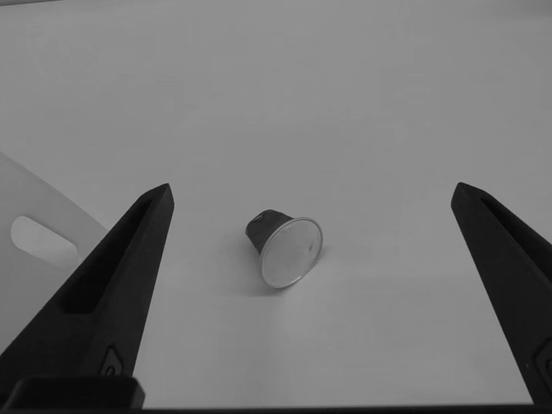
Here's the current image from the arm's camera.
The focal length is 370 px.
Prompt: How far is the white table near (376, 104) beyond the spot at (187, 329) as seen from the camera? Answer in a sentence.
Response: My estimate is 0.061 m.

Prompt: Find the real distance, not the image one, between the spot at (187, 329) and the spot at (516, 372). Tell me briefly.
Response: Straight line: 0.151 m.

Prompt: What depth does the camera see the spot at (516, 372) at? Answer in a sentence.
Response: I'd say 0.153 m.

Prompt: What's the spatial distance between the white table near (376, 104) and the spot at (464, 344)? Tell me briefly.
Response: Straight line: 0.156 m.

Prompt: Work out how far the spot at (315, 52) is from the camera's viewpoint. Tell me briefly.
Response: 0.281 m.

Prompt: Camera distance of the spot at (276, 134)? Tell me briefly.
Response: Estimated at 0.243 m.

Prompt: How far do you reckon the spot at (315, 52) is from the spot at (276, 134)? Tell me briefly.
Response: Around 0.084 m.

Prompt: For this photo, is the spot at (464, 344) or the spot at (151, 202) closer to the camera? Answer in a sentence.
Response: Pretty sure it's the spot at (151, 202).

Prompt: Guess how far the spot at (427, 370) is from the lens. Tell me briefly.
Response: Somewhere near 0.159 m.

